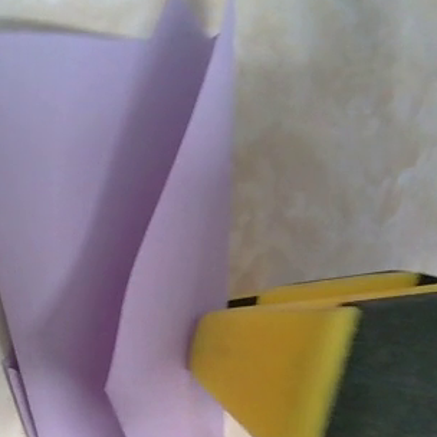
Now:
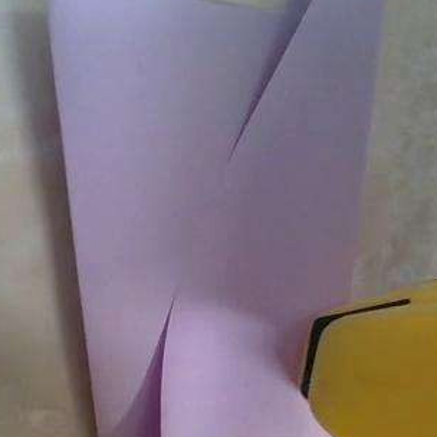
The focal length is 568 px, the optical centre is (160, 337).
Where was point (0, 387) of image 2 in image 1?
out of view
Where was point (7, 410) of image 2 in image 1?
out of view
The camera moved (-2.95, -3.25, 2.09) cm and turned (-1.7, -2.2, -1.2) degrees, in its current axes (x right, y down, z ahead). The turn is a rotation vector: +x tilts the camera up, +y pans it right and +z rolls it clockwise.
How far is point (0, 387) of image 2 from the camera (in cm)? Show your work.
Match in image 1: out of view, so can't triangulate
Estimated depth ≈ 7.3 cm
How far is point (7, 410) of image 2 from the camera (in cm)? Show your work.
Match in image 1: out of view, so can't triangulate
Estimated depth ≈ 7.5 cm
